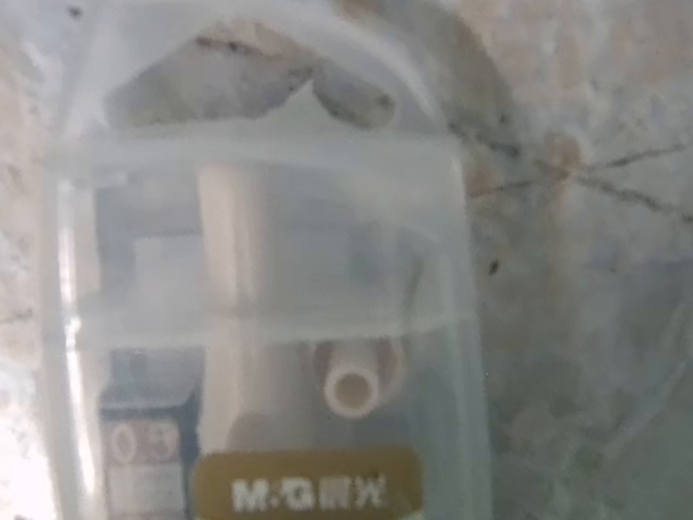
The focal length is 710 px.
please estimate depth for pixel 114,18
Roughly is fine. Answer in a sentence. That's 3 in.
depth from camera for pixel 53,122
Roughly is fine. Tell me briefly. Maybe 3 in.
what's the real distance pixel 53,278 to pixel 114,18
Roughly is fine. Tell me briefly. Approximately 1 in.
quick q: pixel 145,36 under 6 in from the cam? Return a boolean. true
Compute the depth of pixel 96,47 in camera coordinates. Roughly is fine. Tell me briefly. Approximately 3 in.
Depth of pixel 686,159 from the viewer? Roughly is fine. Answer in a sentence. It's roughly 3 in from the lens.
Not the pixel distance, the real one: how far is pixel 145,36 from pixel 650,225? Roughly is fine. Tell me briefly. Approximately 2 in.
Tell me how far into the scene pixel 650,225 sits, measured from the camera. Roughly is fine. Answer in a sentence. It's about 3 in away.
